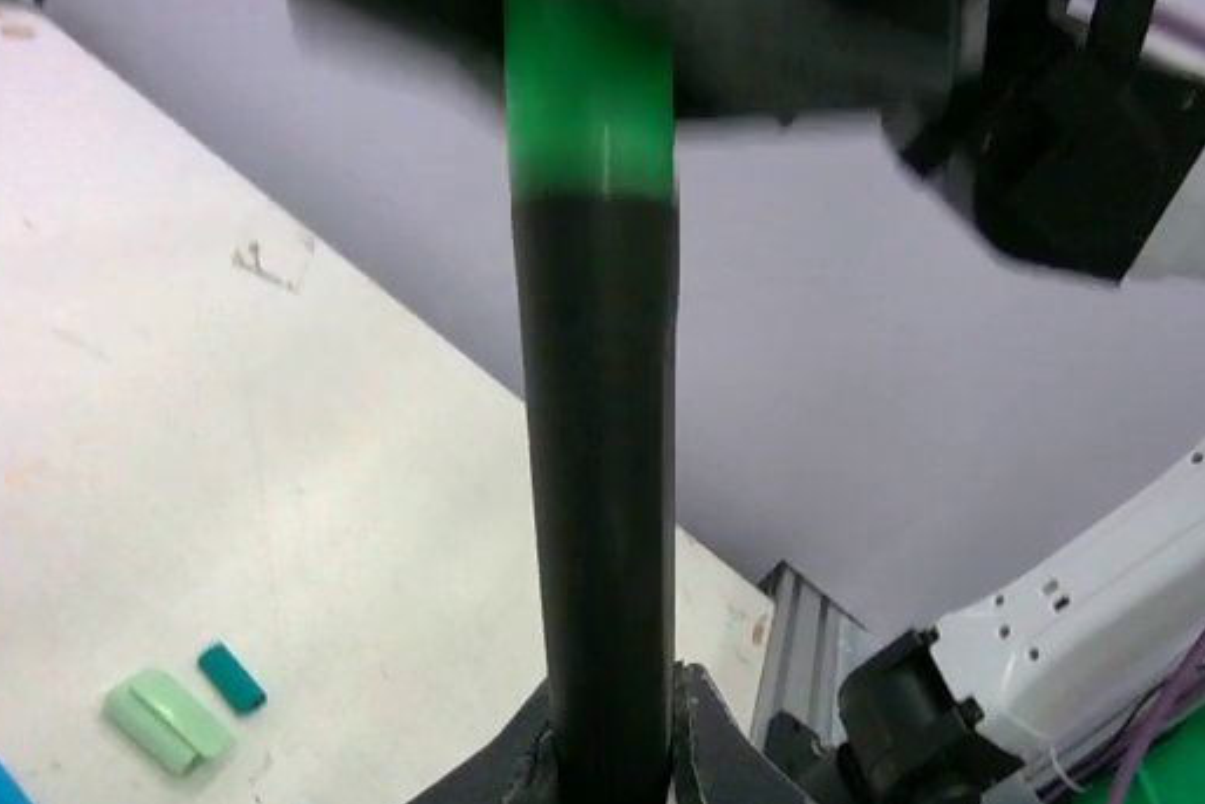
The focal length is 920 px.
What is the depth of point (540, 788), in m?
0.095
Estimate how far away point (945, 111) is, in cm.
21.8
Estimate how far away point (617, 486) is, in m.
0.094
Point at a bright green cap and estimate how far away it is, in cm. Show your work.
Location: (591, 99)
Edge pixels: (505, 78), (671, 78)
Size in pixels = 671 − 505 = 166 px
Actual size ≈ 1.6 cm
Depth = focal length × actual size / size in pixels = 920 × 1.6 / 166 = 8.9 cm
